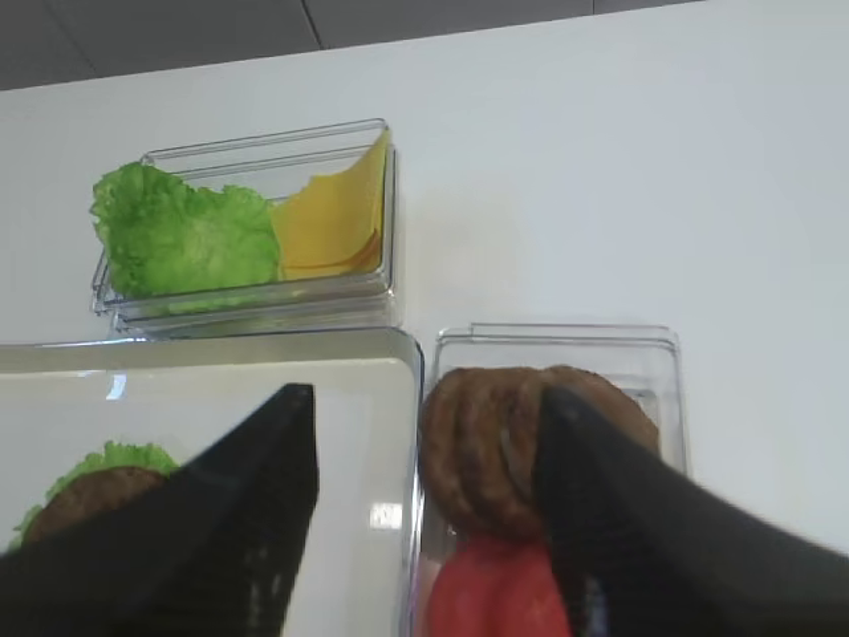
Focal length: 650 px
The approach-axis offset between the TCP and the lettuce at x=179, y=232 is 0.357 m.
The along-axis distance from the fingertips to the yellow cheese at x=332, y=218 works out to 0.340 m.
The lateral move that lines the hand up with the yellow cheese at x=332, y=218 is 0.065 m to the left.
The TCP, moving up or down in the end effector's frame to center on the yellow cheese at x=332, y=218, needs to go 0.047 m down.
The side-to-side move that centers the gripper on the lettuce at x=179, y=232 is 0.179 m to the left.
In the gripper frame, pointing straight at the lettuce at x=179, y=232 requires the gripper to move down.
